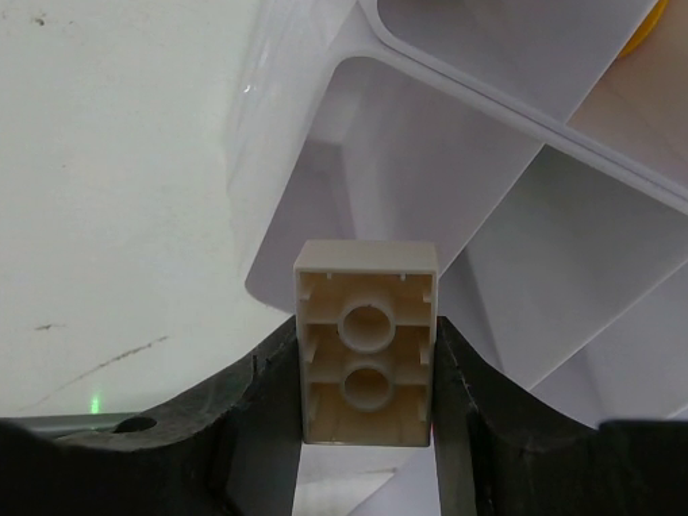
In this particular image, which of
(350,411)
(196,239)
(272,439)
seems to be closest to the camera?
(272,439)

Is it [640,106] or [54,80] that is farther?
[54,80]

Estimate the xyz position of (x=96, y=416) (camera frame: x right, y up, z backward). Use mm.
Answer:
(-154, -100, -344)

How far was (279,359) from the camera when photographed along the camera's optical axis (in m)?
0.109

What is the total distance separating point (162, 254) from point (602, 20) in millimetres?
205

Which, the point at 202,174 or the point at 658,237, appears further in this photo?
the point at 202,174

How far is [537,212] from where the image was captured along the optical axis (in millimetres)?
187

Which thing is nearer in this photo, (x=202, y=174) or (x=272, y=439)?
(x=272, y=439)

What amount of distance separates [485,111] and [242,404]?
8.2cm

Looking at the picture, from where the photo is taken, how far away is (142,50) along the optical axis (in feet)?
0.588

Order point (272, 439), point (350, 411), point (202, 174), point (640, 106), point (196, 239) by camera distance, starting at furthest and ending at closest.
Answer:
point (196, 239), point (202, 174), point (640, 106), point (350, 411), point (272, 439)

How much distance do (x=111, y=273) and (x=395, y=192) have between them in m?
0.147

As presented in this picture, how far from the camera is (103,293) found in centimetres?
26.2

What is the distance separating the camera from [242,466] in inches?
3.17

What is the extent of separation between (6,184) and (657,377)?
25.2 centimetres

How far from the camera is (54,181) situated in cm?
20.9

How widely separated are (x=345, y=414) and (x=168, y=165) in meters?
0.135

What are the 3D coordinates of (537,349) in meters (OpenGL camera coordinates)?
(0.068, -0.032, -0.182)

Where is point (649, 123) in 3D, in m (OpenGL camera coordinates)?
(0.091, 0.040, -0.150)

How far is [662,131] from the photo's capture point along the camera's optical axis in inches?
5.79

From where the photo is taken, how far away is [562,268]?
17.4 cm

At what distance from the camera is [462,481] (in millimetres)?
72

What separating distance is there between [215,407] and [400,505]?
52.8 centimetres
